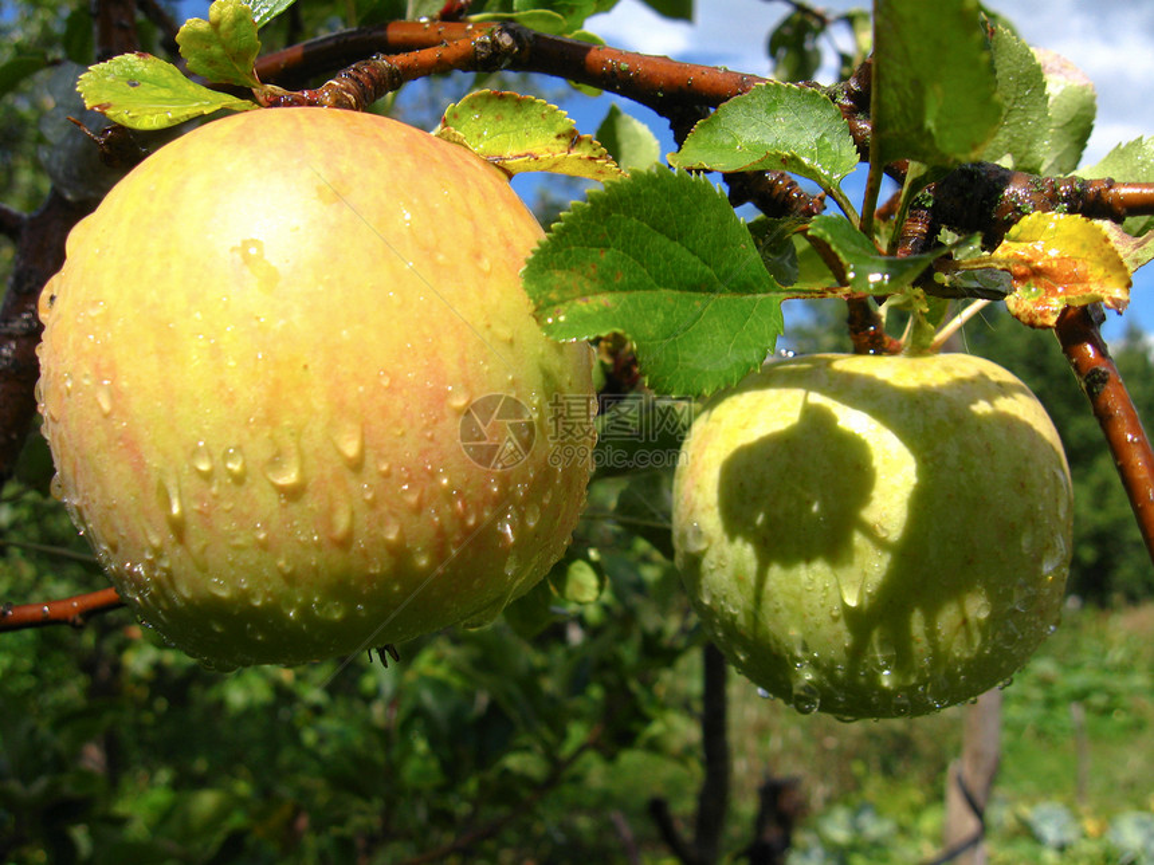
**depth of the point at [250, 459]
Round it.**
0.16 m.

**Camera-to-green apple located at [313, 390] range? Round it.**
0.16 m.

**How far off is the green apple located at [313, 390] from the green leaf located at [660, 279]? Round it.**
0.05 m.

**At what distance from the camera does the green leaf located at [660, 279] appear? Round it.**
0.17 m.

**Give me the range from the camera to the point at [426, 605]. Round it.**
0.17 m.

